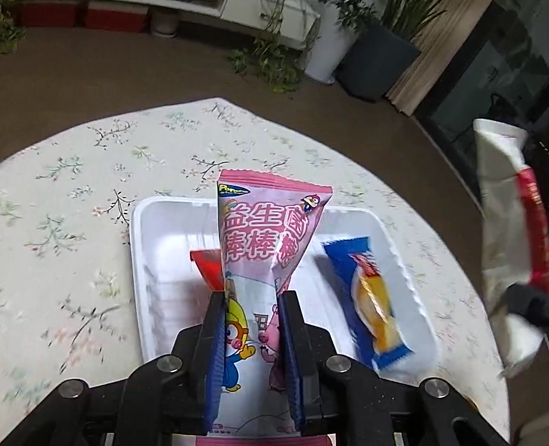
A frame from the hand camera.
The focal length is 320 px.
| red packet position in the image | (x=206, y=269) |
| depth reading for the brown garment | no brown garment visible |
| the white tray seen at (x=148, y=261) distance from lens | 248 millimetres |
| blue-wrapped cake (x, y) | (x=368, y=298) |
